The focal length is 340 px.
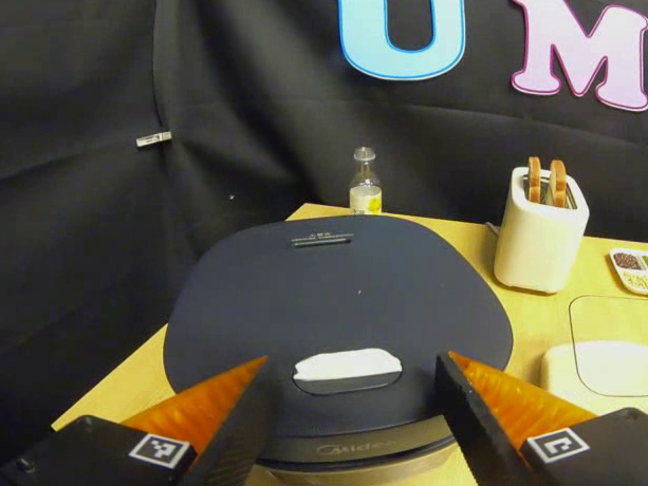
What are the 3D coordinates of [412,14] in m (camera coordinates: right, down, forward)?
(0.168, -0.525, 0.518)

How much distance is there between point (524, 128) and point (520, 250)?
0.313 m

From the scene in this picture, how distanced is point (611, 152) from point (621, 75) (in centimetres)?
19.1

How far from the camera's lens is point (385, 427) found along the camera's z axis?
131 millimetres

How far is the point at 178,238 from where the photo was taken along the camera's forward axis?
0.906 meters

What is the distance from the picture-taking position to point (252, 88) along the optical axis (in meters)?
0.723

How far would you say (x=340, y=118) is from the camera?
0.680 metres

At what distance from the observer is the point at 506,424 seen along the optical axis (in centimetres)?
8.6

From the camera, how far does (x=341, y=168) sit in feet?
2.417

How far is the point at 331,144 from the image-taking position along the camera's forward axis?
0.717 m

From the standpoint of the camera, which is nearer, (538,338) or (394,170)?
(538,338)

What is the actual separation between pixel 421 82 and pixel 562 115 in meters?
0.298

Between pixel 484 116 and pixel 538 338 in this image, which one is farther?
pixel 484 116

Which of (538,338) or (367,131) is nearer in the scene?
(538,338)

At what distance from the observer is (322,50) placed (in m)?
0.625

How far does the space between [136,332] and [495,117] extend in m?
1.046

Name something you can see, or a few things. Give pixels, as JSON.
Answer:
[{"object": "dark rice cooker", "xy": [333, 297]}, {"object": "pale lid button", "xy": [347, 365]}]

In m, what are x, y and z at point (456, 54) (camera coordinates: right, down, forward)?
(0.252, -0.420, 0.529)
